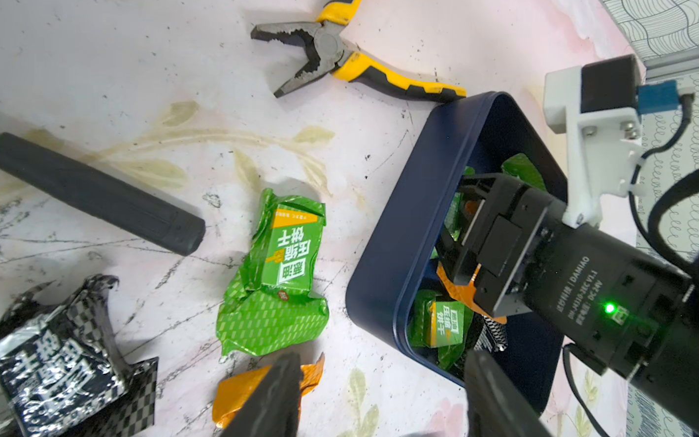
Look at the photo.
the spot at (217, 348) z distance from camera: 19 cm
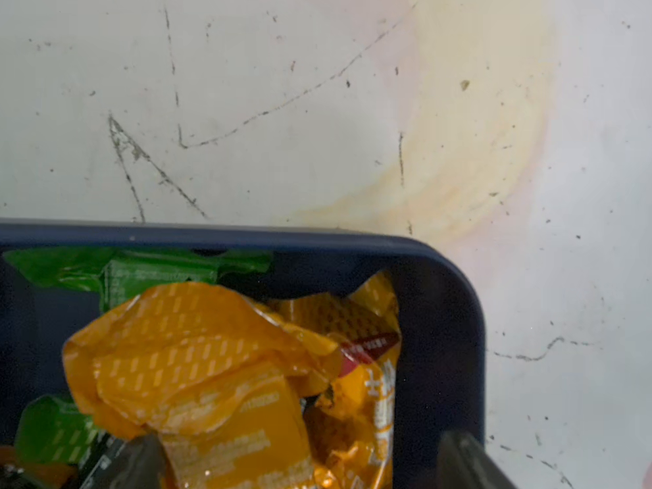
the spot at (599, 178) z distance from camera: 19 cm
